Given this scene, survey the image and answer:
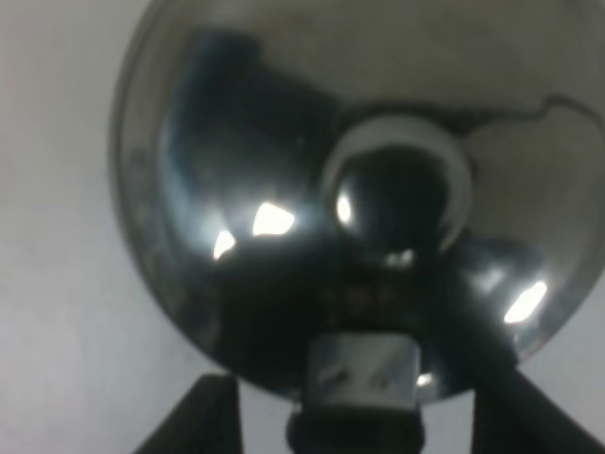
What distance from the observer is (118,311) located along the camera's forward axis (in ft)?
0.690

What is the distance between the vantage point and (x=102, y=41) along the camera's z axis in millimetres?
194

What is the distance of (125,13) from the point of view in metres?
0.193

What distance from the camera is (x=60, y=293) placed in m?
0.209

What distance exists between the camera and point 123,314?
0.691ft

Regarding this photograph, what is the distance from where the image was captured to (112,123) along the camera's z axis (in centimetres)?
19.9

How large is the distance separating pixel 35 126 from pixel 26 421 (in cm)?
8.7

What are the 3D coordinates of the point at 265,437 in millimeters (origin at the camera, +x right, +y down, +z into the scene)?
(-11, 64, 219)

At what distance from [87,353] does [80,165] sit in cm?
5.6

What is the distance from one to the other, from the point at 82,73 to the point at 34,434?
0.353 ft

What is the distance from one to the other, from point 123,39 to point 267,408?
4.51 inches

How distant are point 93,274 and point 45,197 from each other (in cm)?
2.5

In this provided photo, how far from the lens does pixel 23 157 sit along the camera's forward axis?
201mm

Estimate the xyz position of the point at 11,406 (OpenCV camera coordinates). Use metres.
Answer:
(-0.086, 0.053, 0.216)

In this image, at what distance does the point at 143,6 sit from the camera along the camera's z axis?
0.192 metres

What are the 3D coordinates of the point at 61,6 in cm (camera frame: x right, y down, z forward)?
(-6.4, -5.9, 19.2)

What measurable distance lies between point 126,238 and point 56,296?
0.027 m

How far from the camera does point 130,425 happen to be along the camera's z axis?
0.714ft
